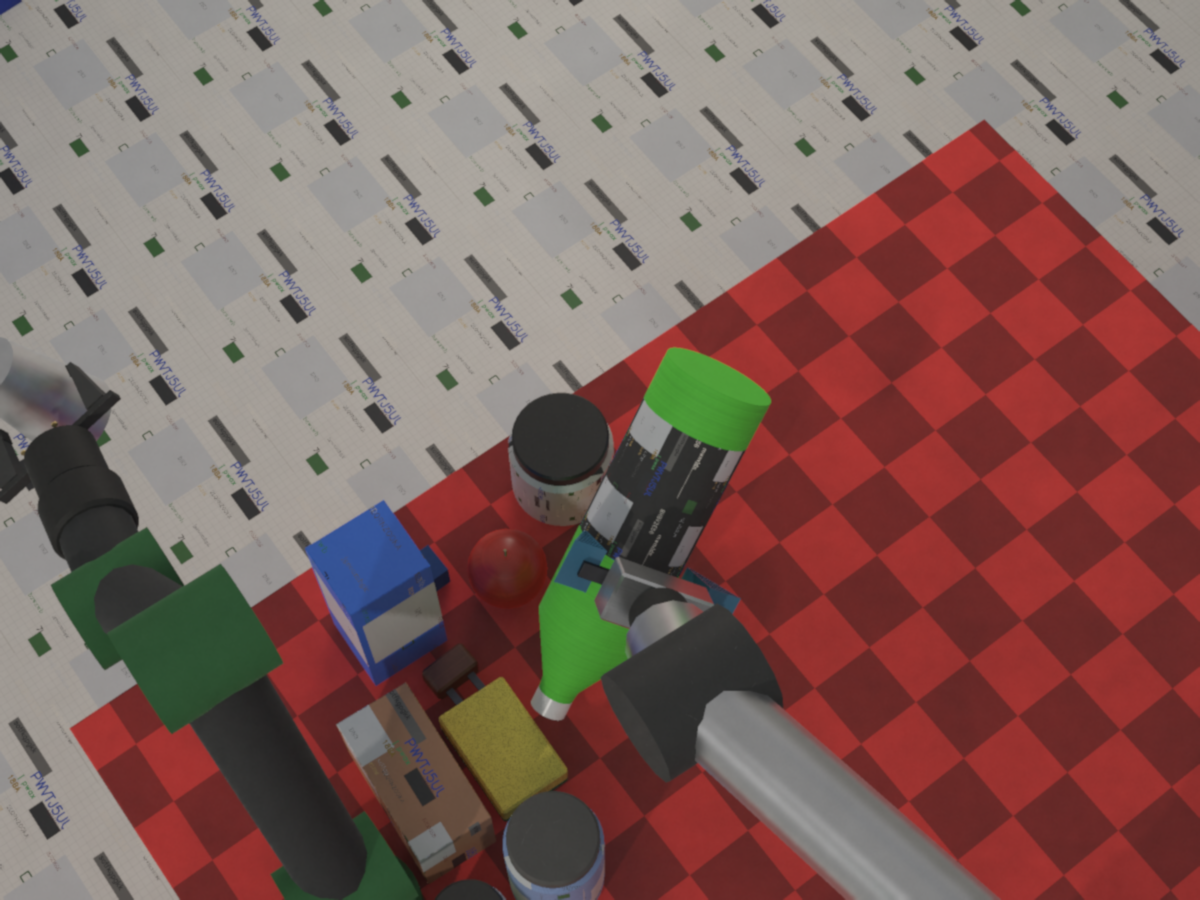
Let me know the depth of the jar at pixel [559, 457].
1) 0.5 m
2) 1.5 m
3) 2.7 m
4) 0.8 m
2
From the camera, how far is the spot at pixel [1163, 758]?
1) 1.0 m
2) 1.5 m
2
From where the camera stands, is the sponge at pixel [503, 747] or the spot at pixel [478, 238] closer?
1) the spot at pixel [478, 238]
2) the sponge at pixel [503, 747]
2
Tell me the distance from the camera to the spot at pixel [630, 629].
1) 0.9 m
2) 1.3 m
2
